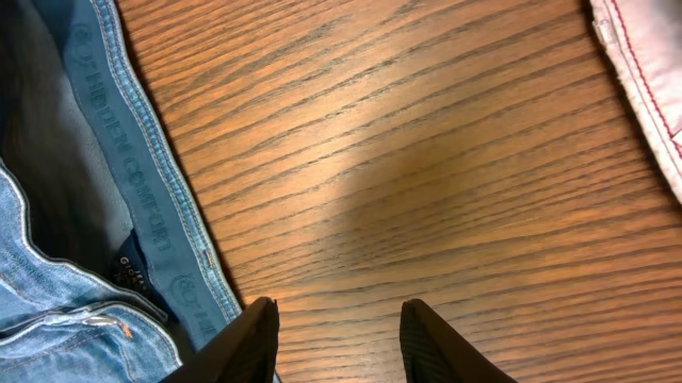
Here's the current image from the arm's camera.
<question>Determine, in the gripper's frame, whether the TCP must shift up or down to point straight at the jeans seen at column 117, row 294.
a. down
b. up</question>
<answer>a. down</answer>
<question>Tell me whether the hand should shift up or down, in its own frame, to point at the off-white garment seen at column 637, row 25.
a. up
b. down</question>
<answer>a. up</answer>
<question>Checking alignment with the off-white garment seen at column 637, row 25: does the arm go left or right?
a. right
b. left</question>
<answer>a. right</answer>
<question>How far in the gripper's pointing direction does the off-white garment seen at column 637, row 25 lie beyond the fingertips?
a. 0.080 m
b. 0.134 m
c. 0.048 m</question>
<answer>a. 0.080 m</answer>
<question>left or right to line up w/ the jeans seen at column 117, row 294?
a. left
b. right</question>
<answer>a. left</answer>
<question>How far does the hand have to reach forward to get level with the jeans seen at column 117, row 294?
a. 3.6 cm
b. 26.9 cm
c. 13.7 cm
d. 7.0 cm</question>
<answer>d. 7.0 cm</answer>
